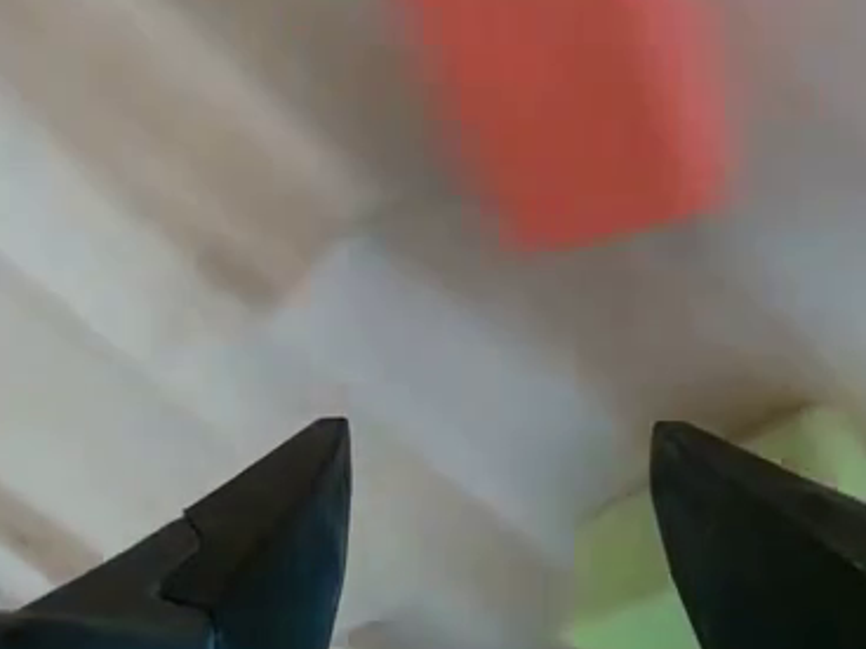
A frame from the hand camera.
<question>If a grasp were aimed at the exact centre of this view, on which side of the gripper would the green block near (631,591) be, right or left?</question>
<answer>right</answer>
<question>Scanning the photo bottom row first and moving up, which gets encountered earlier, the green block near (631,591) or the red block near (554,57)?</question>
<answer>the green block</answer>
